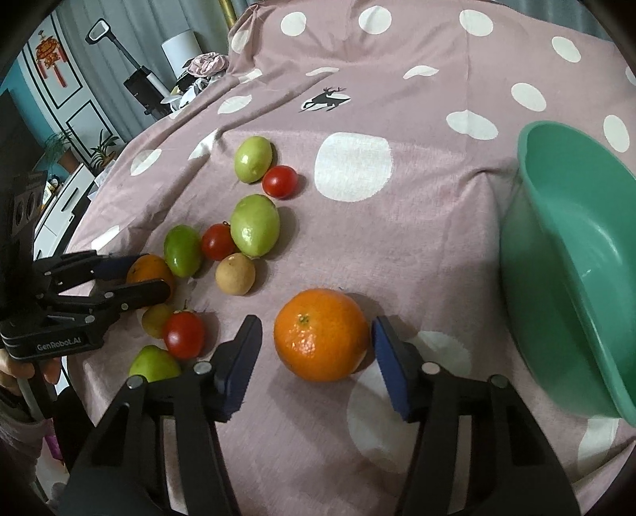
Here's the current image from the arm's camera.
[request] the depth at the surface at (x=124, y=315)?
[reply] 16.7 cm.
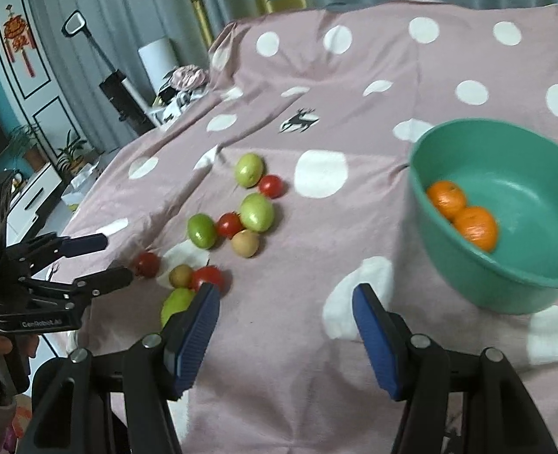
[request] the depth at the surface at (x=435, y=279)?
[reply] 19.1 cm.
